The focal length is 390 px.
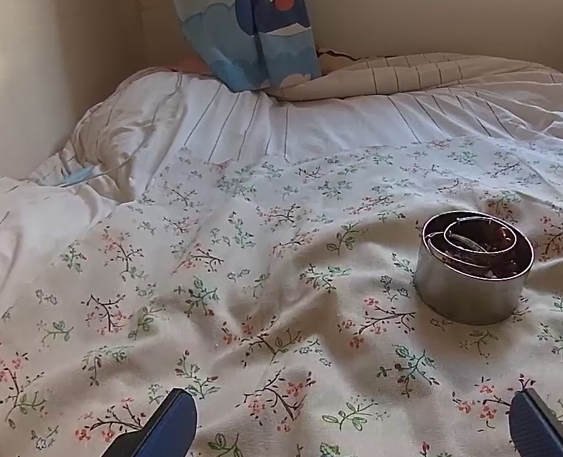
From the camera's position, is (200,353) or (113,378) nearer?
(113,378)

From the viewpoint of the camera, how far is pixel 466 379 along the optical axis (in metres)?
0.229

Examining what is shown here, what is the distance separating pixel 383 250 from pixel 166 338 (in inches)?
8.43

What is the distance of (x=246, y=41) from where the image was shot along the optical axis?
922mm

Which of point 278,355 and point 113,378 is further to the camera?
point 278,355

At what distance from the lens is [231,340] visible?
0.332m

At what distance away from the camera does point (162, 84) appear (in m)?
0.838

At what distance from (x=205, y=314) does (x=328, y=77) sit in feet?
2.578

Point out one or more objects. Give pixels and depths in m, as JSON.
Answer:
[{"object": "floral bedspread", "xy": [329, 441], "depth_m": 0.188}]

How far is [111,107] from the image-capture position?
0.784m

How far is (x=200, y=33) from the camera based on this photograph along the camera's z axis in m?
0.905

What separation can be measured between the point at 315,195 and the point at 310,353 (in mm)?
275

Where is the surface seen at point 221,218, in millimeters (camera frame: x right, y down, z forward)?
(-71, -13, 455)

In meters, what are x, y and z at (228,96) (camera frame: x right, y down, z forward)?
(-0.132, -0.311, 0.877)

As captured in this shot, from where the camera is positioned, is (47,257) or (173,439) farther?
(47,257)

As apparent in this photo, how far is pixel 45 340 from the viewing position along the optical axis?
287mm

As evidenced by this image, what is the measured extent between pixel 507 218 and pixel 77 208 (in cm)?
52.9

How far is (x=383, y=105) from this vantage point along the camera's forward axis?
2.704 feet
